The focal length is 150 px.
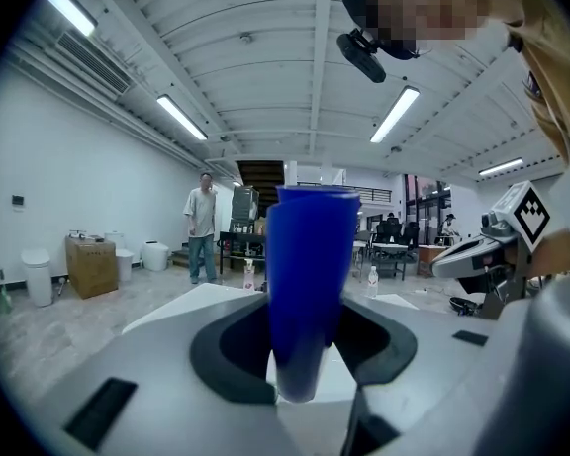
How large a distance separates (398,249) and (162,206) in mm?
5277

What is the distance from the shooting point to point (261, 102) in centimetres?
183.5

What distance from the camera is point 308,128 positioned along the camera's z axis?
2.384 meters

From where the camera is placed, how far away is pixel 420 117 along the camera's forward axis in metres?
1.402

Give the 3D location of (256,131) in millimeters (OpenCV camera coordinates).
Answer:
(-509, -1650, 2263)

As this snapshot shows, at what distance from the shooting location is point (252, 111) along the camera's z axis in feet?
6.687

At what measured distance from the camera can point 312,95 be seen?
1.469 meters

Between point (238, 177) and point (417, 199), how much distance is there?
317.75 inches

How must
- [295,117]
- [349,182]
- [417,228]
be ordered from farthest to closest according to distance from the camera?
[349,182] > [417,228] > [295,117]

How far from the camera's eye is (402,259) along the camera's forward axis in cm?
290.3

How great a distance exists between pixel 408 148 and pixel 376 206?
4627 millimetres

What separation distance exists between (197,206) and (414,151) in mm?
4408

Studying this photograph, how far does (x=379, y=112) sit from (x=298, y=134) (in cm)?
152.0

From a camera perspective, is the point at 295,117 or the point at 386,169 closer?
the point at 295,117

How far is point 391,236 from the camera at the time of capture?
336.5 cm

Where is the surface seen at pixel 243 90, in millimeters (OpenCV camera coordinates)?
(-617, -1899, 1593)

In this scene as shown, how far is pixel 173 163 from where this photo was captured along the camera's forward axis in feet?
10.020

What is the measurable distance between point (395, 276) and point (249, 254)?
337.7cm

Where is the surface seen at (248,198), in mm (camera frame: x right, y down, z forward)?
(-868, -704, 3497)

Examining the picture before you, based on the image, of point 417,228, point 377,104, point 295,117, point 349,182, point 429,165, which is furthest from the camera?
point 349,182

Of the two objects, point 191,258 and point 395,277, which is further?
point 395,277

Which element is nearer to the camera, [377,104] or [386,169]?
[377,104]

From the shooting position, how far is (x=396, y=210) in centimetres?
624.2
